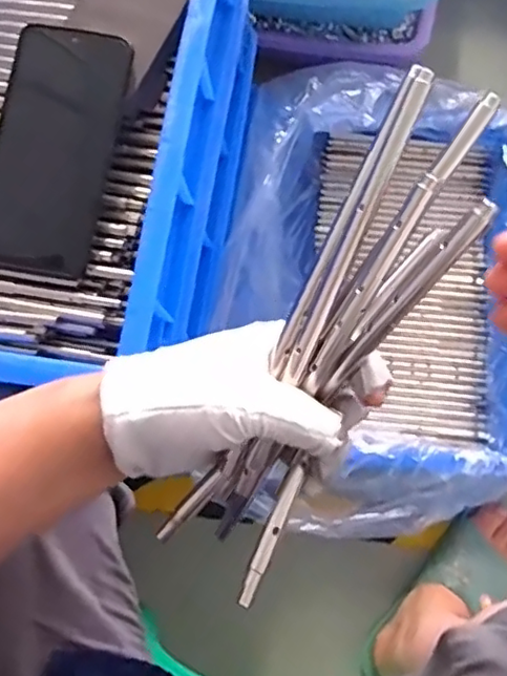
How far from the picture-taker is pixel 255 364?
0.290 meters

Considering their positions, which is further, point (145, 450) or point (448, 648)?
point (448, 648)

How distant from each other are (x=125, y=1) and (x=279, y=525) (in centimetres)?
37.2

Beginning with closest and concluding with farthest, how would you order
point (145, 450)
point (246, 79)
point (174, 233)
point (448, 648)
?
point (145, 450)
point (448, 648)
point (174, 233)
point (246, 79)

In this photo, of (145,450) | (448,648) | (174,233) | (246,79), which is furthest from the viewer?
(246,79)

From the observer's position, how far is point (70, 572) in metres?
0.373

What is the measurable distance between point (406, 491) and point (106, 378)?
46.3cm

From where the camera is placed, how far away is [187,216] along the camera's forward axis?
47.7 cm

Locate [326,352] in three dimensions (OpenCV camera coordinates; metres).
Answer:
(0.033, 0.005, 0.281)

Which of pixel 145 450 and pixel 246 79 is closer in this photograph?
pixel 145 450

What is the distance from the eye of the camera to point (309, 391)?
0.287 metres

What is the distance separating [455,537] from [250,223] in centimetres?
41.6

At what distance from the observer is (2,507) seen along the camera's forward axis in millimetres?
292

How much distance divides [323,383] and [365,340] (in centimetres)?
2.9

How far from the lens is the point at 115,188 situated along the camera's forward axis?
0.425m

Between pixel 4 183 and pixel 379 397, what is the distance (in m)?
0.285

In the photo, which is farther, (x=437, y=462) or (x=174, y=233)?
(x=437, y=462)

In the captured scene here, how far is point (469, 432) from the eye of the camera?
2.341 feet

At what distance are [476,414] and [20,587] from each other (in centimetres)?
52.4

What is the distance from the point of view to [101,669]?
1.322 ft

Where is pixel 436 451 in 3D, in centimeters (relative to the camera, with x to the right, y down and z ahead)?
(18.7, 11.2, 64.7)

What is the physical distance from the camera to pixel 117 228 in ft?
1.358

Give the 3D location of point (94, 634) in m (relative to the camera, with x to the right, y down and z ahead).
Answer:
(-0.093, 0.172, 0.396)
